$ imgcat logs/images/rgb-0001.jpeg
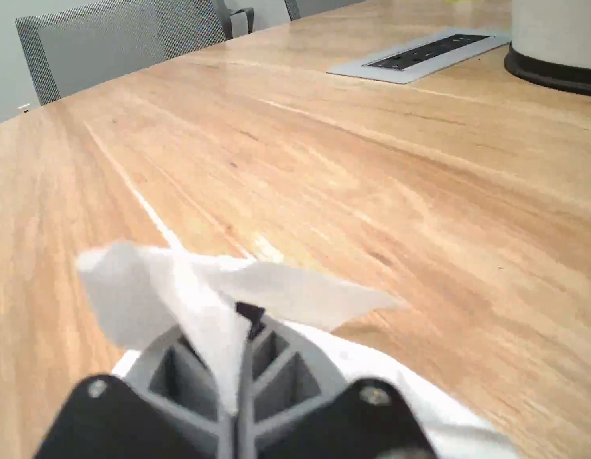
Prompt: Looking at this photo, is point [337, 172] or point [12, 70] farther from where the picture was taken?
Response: It's point [12, 70].

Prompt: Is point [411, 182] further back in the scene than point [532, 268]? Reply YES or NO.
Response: YES

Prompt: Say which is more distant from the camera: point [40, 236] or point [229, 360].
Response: Point [40, 236], by depth.

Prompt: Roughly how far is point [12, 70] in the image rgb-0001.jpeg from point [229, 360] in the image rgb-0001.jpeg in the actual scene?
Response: Around 99.8in.

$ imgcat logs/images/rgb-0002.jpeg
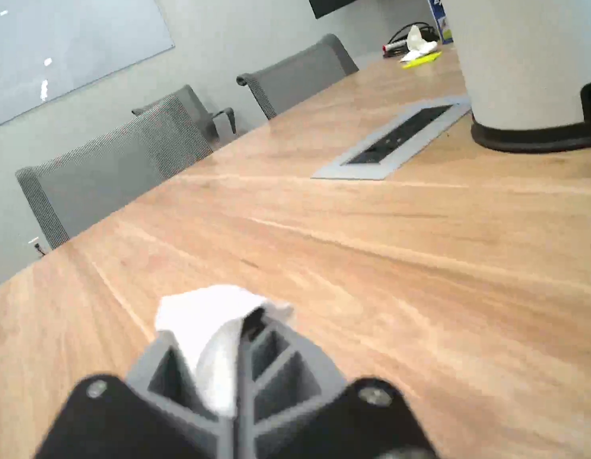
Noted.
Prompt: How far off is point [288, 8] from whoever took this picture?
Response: Approximately 65.0in.

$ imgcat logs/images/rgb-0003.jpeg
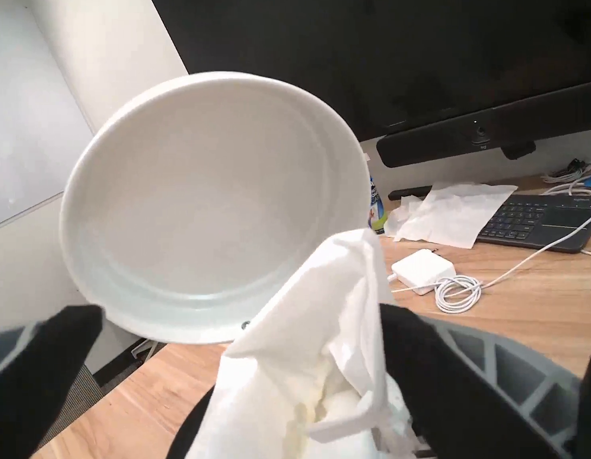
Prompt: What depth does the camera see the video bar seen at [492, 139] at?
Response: Depth: 29.4in.

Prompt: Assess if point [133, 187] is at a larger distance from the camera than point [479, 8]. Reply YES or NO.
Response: NO

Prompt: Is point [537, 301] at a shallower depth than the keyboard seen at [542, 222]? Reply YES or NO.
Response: YES

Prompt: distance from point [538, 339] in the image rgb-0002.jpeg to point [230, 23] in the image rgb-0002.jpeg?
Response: I get 85.7in.

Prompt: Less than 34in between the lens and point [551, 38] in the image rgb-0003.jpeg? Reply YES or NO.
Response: YES

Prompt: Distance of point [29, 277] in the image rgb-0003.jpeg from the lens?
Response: Depth: 79.3in.

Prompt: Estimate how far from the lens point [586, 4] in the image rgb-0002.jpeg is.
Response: Point [586, 4] in the image rgb-0002.jpeg sits about 10.1in away.

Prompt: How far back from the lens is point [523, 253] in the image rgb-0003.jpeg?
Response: It's roughly 25.1in from the lens.

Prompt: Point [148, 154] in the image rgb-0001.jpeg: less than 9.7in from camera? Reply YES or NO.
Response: NO

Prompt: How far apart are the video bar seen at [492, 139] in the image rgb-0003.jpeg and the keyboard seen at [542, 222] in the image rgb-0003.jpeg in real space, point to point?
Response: Around 7.3in.

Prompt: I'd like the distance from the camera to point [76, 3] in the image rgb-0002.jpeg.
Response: Maybe 81.2in.

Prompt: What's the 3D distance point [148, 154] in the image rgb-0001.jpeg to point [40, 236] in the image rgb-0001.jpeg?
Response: About 4.9in, straight-line.

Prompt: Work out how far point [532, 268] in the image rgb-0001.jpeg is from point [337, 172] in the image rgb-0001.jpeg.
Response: Approximately 4.9in.

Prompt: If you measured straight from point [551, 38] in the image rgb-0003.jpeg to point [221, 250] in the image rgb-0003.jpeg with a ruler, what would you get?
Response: I get 25.8in.

